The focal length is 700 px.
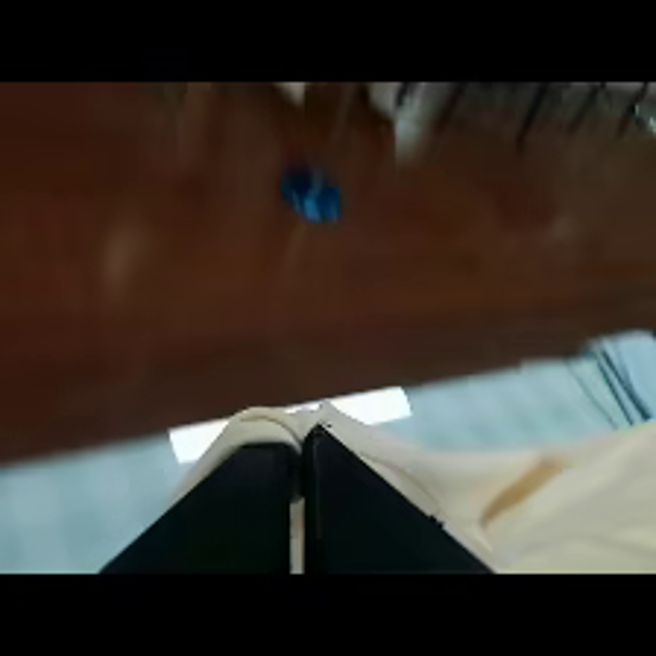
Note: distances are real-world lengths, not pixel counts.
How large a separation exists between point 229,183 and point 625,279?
2.617ft

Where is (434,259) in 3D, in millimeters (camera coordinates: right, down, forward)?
(225, -140, 1225)

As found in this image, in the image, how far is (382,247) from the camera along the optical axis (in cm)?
119.9

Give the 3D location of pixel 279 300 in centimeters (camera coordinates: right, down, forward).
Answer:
(-3.7, -5.7, 101.4)

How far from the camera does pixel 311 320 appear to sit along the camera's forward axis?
39.63 inches

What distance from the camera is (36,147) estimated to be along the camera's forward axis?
109.5cm

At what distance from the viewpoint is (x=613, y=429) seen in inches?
41.04

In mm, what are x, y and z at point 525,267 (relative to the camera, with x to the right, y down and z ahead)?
(406, -132, 1300)

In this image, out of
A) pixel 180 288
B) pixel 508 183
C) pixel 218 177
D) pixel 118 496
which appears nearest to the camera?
pixel 118 496

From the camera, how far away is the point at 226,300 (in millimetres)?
978

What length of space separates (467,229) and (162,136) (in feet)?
1.92

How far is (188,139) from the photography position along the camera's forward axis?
125.7 centimetres

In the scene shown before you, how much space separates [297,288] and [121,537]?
473 mm

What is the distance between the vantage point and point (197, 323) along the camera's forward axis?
0.93 meters

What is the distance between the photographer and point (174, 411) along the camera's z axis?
819 millimetres

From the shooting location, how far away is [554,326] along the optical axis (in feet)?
3.91

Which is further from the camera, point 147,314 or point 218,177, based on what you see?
point 218,177

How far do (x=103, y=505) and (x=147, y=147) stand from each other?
68.7 cm

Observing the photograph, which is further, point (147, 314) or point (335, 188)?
point (335, 188)

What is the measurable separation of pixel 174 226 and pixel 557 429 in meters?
0.64

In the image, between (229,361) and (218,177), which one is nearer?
(229,361)

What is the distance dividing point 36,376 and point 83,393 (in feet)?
0.18

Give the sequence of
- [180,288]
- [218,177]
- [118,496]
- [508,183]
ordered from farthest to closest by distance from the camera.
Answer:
[508,183] → [218,177] → [180,288] → [118,496]
